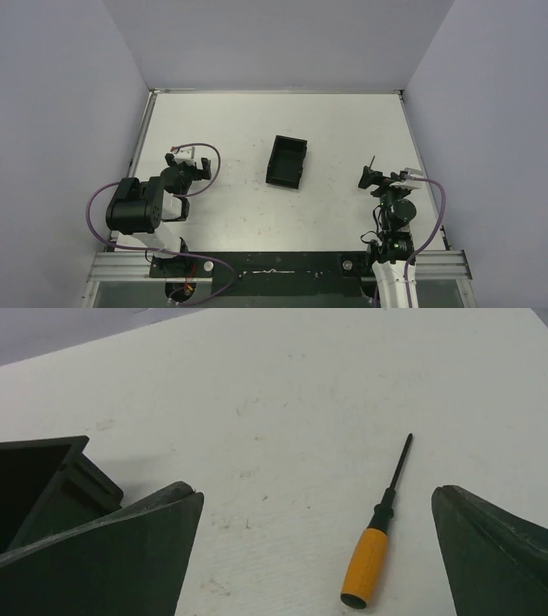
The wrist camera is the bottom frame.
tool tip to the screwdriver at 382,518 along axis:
7.2 centimetres
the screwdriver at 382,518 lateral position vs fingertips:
Right 4.9 centimetres
